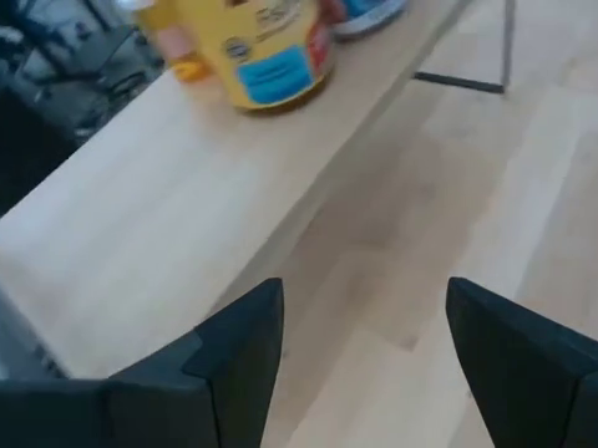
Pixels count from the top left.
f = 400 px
Can you estimate how far the spot at pixel (435, 191) is from the spot at pixel (564, 81) in mm?
Answer:
180 millimeters
Verify: the spot at pixel (455, 237) has smaller depth from the camera than the spot at pixel (564, 81).
Answer:
yes
Nearer to camera: the spot at pixel (325, 361), or the spot at pixel (435, 191)?
Answer:
the spot at pixel (325, 361)
